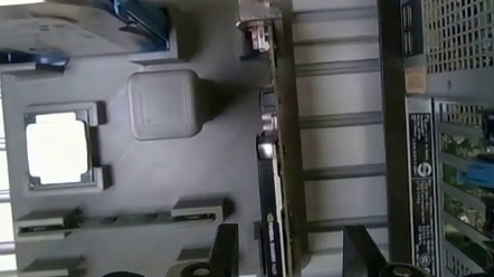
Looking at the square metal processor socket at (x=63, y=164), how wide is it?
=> A grasp on the square metal processor socket at (x=63, y=164) requires a jaw opening of about 46 mm.
